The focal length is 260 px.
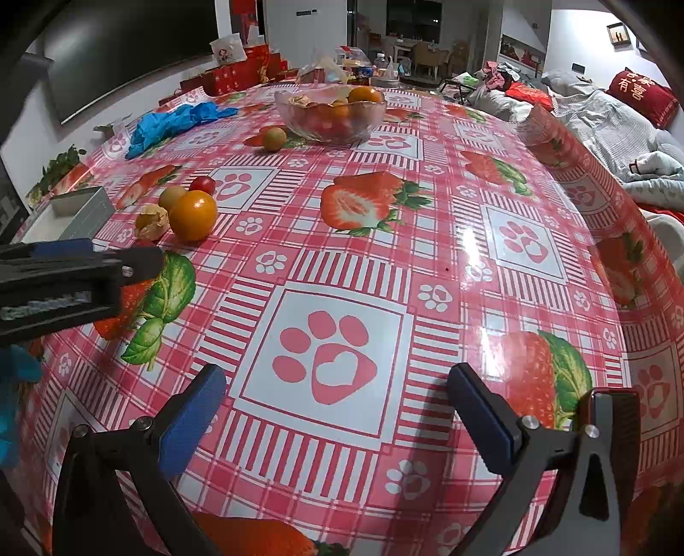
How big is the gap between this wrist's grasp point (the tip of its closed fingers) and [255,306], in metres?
0.053

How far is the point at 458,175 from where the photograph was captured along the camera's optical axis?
216 millimetres

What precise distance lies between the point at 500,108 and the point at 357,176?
6.525ft

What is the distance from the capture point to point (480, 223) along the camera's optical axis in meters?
0.175

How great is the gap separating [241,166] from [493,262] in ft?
0.777

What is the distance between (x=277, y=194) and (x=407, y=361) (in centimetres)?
15.5

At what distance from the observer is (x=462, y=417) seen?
0.292 ft

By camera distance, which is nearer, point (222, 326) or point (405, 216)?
point (222, 326)

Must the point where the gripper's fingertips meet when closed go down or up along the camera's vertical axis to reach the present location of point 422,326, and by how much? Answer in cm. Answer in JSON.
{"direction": "up", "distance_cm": 1.9}

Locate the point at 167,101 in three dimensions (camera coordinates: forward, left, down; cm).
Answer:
(118.8, 117.7, -133.9)

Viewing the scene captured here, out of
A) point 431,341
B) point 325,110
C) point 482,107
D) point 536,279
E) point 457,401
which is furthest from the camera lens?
point 482,107

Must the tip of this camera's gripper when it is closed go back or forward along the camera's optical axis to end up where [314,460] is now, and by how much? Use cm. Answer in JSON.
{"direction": "back", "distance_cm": 3.8}

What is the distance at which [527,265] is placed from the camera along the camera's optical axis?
0.151m

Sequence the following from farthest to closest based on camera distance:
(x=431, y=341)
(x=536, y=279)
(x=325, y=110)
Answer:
(x=325, y=110), (x=536, y=279), (x=431, y=341)

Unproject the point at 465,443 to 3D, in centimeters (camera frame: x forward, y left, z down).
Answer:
(9.2, -5.8, 6.7)

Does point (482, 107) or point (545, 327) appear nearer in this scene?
point (545, 327)

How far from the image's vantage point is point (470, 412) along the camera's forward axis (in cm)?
8.3

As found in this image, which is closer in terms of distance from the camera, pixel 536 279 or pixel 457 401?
pixel 457 401

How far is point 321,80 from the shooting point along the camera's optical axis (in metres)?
0.569

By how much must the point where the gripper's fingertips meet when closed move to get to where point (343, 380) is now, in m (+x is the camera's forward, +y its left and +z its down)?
(-0.018, -0.003, 0.002)

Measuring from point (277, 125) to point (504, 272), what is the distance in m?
0.320

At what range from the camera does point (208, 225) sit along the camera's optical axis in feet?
0.511

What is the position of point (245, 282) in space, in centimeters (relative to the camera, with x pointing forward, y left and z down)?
(14.3, 5.1, -0.5)

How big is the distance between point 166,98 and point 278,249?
2056mm

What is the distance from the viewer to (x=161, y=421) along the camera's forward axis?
0.063m

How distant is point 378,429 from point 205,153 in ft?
1.057

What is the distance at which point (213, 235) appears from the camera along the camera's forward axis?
16.8cm
